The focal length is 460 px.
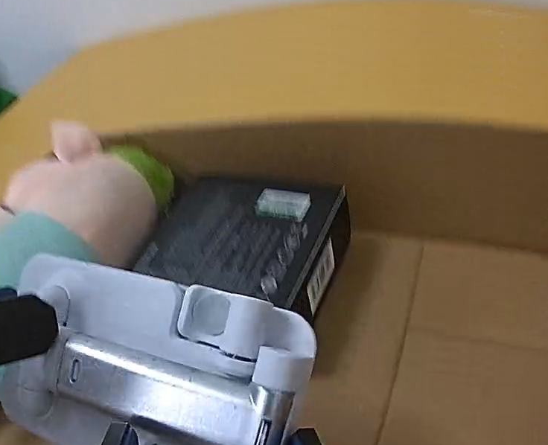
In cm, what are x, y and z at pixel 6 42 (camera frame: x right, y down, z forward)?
(-64.1, -49.1, 95.9)

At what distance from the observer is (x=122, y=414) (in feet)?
0.398

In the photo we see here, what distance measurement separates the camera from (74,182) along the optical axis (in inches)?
10.47

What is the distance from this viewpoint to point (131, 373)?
126 millimetres

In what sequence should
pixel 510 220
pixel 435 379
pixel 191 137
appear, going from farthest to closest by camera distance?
1. pixel 191 137
2. pixel 510 220
3. pixel 435 379

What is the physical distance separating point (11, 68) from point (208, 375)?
1.204m

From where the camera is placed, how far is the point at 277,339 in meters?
0.132

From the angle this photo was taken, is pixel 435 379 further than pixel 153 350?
Yes

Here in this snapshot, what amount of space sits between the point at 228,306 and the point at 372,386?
0.129 m

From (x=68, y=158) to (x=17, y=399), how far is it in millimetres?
187

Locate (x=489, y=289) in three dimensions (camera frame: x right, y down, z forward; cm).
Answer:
(13.0, 3.4, 25.2)

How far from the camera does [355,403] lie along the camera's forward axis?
0.220 meters

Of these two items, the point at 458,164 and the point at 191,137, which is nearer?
the point at 458,164

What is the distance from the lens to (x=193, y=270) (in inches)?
9.84

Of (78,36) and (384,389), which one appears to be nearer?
(384,389)

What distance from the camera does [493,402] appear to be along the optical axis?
202 millimetres

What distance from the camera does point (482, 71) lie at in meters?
0.460

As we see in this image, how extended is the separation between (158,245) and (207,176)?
66 millimetres

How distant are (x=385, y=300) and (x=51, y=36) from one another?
0.996 meters

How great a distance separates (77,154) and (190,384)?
0.699 feet

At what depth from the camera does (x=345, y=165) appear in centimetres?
28.5

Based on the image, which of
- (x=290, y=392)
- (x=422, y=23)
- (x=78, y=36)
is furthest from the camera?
(x=78, y=36)

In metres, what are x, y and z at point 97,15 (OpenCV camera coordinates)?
(-0.351, -0.459, 0.861)
